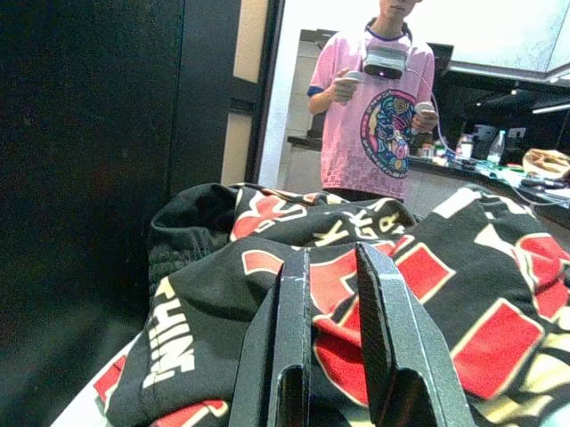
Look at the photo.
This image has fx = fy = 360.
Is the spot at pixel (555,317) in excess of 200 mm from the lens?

no

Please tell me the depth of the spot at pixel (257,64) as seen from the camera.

Maybe 961 mm.

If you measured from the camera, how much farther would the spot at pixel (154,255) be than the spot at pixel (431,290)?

The spot at pixel (154,255) is 85 mm farther back.

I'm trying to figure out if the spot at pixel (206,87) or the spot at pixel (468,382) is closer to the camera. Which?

The spot at pixel (468,382), it seems.

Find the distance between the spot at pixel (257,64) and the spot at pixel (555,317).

Looks like 949 mm.

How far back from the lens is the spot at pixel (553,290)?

The spot at pixel (553,290) sits about 151 mm away.

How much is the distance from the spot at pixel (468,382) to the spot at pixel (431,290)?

About 34 mm, straight-line.

